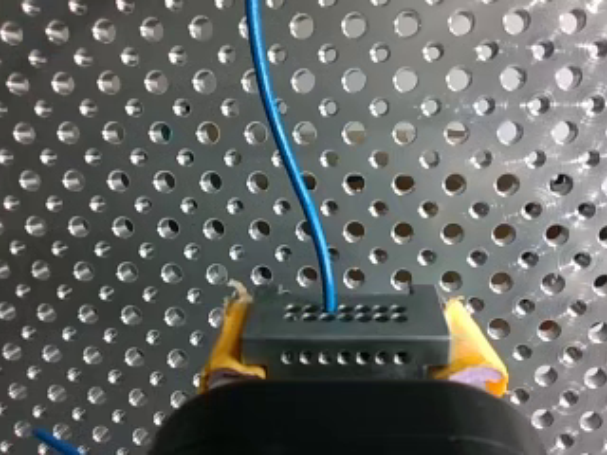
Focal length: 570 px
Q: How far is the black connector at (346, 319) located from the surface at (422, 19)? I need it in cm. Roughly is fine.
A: 15 centimetres
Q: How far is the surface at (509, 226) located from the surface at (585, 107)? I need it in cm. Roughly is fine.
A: 5 centimetres
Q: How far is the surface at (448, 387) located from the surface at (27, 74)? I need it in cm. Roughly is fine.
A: 23 centimetres
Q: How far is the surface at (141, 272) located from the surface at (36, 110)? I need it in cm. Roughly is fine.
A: 8 centimetres
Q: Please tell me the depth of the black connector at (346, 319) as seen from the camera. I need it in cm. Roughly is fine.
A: 11 centimetres
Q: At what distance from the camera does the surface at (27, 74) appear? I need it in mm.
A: 244 millimetres
